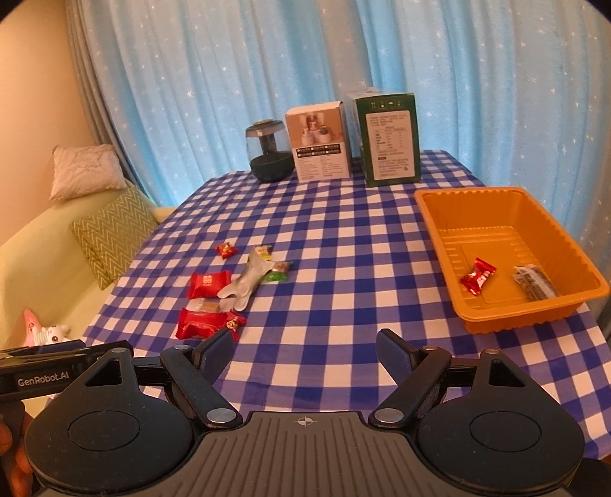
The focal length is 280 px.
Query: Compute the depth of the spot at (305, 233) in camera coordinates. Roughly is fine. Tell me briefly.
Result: Seen from the camera, the spot at (305, 233) lies at a depth of 51 centimeters.
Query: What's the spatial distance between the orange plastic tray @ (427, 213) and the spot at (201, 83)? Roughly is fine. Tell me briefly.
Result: The distance from the orange plastic tray @ (427, 213) to the spot at (201, 83) is 105 centimeters.
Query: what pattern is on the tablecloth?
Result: It has a blue and white checkered gingham pattern.
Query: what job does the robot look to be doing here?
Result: It seems to be moving small wrapped snacks between the table and a bin.
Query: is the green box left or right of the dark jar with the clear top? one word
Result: Right
